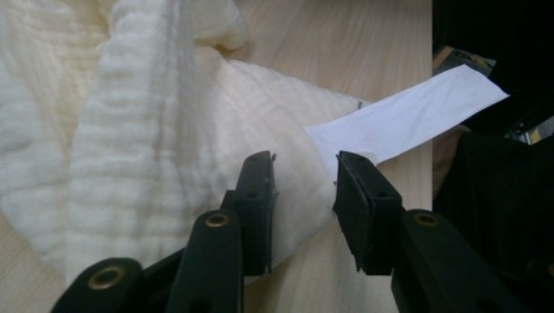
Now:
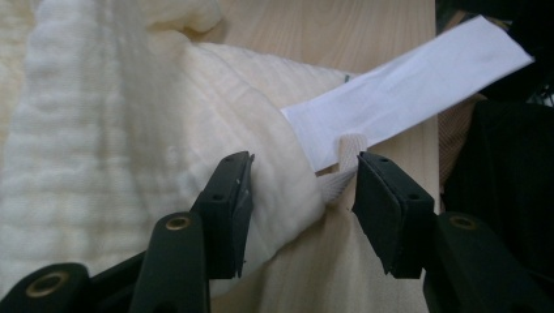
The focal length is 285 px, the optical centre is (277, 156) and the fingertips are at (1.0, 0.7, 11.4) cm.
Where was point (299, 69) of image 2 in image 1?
[319, 93]
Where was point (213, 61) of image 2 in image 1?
[245, 79]
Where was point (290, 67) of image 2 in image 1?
[312, 90]
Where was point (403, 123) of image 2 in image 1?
[404, 146]
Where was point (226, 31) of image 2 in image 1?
[251, 51]
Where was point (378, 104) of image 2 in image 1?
[384, 129]
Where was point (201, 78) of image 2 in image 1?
[234, 92]
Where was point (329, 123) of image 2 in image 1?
[344, 142]
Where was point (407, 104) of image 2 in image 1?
[407, 131]
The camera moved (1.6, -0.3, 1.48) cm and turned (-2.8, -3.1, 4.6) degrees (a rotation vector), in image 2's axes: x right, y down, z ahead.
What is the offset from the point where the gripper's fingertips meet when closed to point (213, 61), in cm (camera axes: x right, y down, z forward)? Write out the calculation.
In image 1: (245, 79)
Lens distortion: small
With the camera's turn undone = (245, 79) rotated by (2.8, 3.1, -4.6) degrees = (253, 67)
Disparity in x = 253 - 213 = 40 px
Pixels from centre = 253 - 277 = -24 px
Depth = (focal length * move right - pixels from centre * move ahead) / disparity = (285 * 1.6 - (-24) * 1.48) / 40 = (456 - (-35.52)) / 40 = 491.52 / 40 = 12.3 cm
Right of the camera = (x - centre x) * depth / focal length = (213 - 277) * 12.3 / 285 = -2.8 cm
Down from the camera = (y - centre y) * depth / focal length = (61 - 156) * 12.3 / 285 = -4.1 cm
Offset = (right, down, depth) - fingertips = (-2.8, -4.1, 12.3) - (1.0, 0.7, 11.4) = (-3.8, -4.8, 0.9) cm
Is that point where the fingertips would close? no
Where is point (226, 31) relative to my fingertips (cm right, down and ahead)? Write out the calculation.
In image 1: (251, 51)
Lens distortion: small
With the camera's turn undone = (251, 51) rotated by (2.8, 3.1, -4.6) degrees = (257, 37)
Disparity in x = 257 - 226 = 31 px
Pixels from centre = 257 - 277 = -20 px
Depth = (focal length * move right - pixels from centre * move ahead) / disparity = (285 * 1.6 - (-20) * 1.48) / 31 = (456 - (-29.6)) / 31 = 485.6 / 31 = 15.7 cm
Right of the camera = (x - centre x) * depth / focal length = (226 - 277) * 15.7 / 285 = -2.8 cm
Down from the camera = (y - centre y) * depth / focal length = (31 - 156) * 15.7 / 285 = -6.9 cm
Offset = (right, down, depth) - fingertips = (-2.8, -6.9, 15.7) - (1.0, 0.7, 11.4) = (-3.8, -7.6, 4.3) cm
Is that point where the fingertips would close? no
